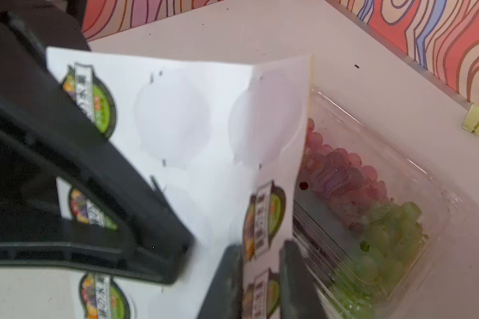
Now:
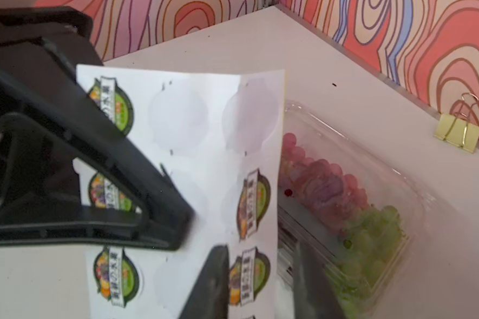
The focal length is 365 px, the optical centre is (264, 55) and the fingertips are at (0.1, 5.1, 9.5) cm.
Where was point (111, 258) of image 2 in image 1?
[98, 281]
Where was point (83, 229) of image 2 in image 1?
[59, 251]
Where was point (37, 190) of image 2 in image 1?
[12, 196]
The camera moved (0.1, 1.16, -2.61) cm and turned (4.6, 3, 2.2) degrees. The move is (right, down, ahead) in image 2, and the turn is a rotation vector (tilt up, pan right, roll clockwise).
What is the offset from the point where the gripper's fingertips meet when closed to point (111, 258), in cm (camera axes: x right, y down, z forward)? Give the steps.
Same point in image 1: (98, 281)
Lens distortion: small
Corrected for the turn = (98, 281) rotated by (-4.6, -3, -2.2) degrees = (74, 338)
Parallax in y = 338 − 258 = 80 px
Pixels from centre = 338 − 55 = 283 px
Depth = (focal length × move down − pixels from centre × move ahead) / parallax = (365 × 1.16 − 283 × (-2.61)) / 80 = (423.4 − (-738.63)) / 80 = 1162.03 / 80 = 14.5 cm
Right of the camera ≈ -6.1 cm
Down from the camera ≈ 7.5 cm
Offset = (right, down, depth) − fingertips = (-6.1, 7.5, 14.5) − (0.1, 5.1, 9.5) = (-6.2, 2.4, 5.0) cm
Would the fingertips close on that exact spot? no
